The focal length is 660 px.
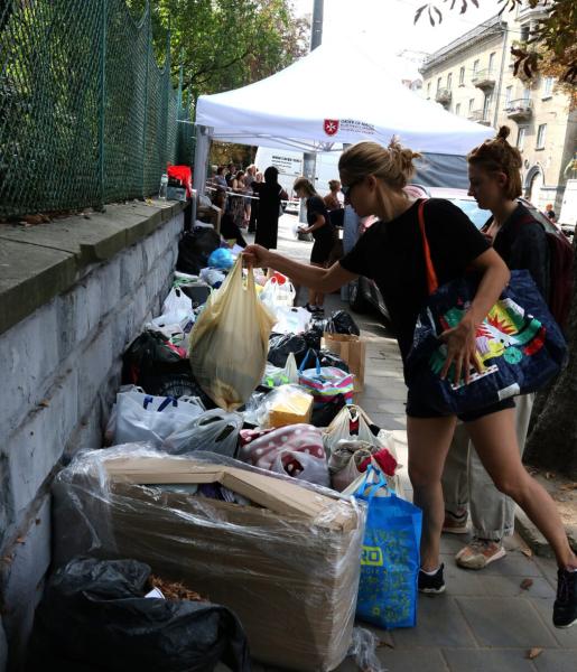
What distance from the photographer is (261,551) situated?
90.1 inches

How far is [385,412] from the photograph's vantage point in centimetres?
564

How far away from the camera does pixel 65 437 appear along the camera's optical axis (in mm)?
2588

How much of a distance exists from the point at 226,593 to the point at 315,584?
32 cm

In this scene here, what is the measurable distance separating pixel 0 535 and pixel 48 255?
87cm

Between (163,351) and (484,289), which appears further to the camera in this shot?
(163,351)

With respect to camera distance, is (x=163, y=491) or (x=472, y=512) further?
(x=472, y=512)

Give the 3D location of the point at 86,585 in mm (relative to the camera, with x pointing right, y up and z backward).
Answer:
(-557, -689, -1836)

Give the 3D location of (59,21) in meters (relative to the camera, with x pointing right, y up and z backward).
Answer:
(-0.99, 1.36, -2.87)

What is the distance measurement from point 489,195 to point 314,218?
686 centimetres

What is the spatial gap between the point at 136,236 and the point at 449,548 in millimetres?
2477

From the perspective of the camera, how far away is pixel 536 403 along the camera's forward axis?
4.49 metres

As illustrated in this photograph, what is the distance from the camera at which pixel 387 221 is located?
2705 millimetres

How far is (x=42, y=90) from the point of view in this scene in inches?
105

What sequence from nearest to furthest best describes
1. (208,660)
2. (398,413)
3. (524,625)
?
(208,660)
(524,625)
(398,413)

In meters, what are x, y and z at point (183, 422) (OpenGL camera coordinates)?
(-0.53, -0.44, -3.34)

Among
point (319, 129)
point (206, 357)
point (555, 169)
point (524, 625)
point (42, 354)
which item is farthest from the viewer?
point (555, 169)

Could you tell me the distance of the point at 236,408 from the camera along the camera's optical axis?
411 centimetres

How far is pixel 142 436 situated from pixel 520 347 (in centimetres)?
179

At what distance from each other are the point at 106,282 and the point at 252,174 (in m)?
20.5

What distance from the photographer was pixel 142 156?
5.72 metres

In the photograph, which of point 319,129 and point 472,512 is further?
point 319,129

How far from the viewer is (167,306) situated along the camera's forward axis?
5.91 metres
